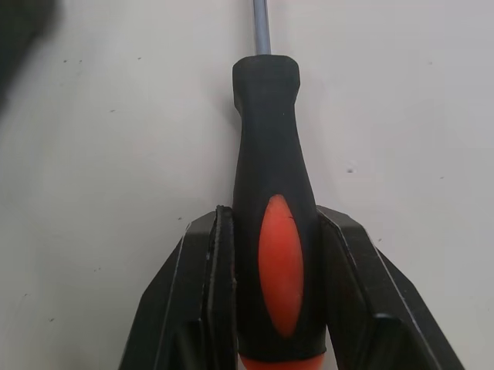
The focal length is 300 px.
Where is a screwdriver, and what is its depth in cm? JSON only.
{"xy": [280, 297], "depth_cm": 7.3}
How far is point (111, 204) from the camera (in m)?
0.101
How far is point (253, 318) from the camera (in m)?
0.074
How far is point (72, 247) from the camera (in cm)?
9.6
